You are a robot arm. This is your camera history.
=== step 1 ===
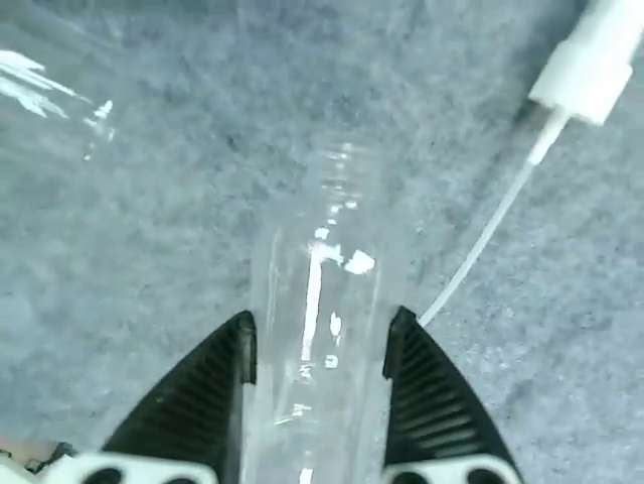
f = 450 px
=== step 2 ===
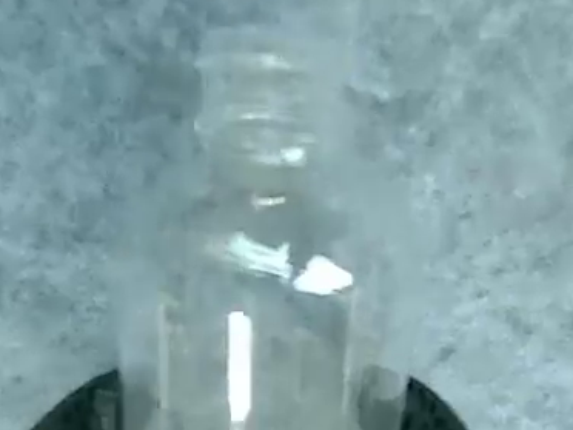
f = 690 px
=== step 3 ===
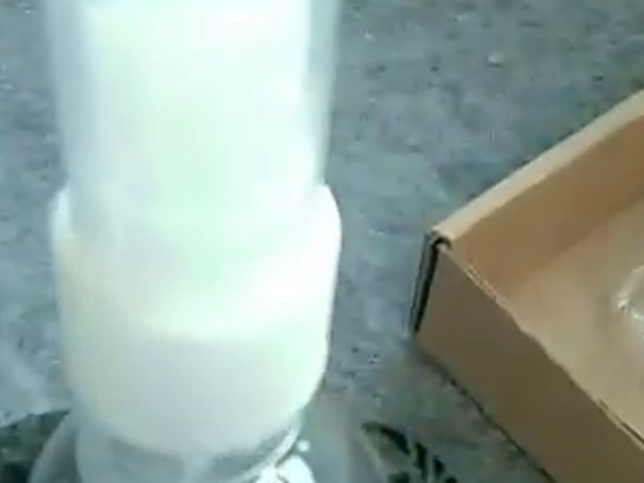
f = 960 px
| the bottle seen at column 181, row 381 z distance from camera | 0.08 m |
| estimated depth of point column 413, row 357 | 0.24 m |
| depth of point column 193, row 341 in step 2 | 0.11 m |
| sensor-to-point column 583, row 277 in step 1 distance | 0.17 m |
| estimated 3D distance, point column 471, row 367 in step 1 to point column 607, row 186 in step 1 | 0.09 m |
